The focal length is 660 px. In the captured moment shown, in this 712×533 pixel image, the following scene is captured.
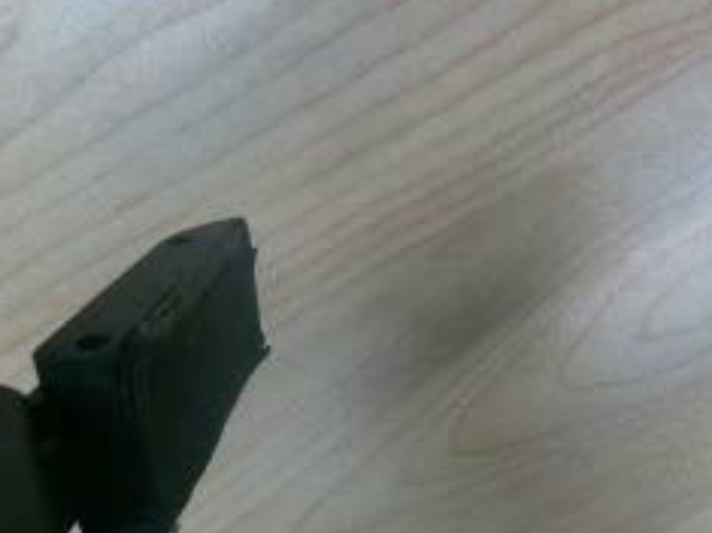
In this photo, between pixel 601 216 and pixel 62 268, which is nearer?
pixel 601 216

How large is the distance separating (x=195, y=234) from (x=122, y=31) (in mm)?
67

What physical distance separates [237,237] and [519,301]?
0.069 meters

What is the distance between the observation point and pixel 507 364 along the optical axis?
14.8 cm

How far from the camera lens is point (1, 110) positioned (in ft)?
0.512

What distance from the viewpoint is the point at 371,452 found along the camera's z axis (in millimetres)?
156

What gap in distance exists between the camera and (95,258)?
0.520 feet

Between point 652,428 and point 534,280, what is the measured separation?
4.6 centimetres

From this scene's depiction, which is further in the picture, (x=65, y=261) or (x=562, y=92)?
(x=65, y=261)

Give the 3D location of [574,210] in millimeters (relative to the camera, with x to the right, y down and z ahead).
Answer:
(48, -12, 141)

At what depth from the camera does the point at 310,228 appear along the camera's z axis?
5.91 inches

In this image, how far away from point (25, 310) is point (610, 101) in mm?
140

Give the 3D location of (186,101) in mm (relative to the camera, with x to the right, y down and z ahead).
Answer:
(-36, -36, 150)

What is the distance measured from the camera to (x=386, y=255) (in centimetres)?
14.9

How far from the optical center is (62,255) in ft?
0.523

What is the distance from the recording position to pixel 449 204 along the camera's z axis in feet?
0.474

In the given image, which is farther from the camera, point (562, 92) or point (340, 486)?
point (340, 486)

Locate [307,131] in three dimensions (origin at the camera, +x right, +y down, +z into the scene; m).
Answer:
(-0.010, -0.029, 0.147)

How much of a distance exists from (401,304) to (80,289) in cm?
7.3

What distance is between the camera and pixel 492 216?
144mm

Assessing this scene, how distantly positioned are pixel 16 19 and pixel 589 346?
0.470ft
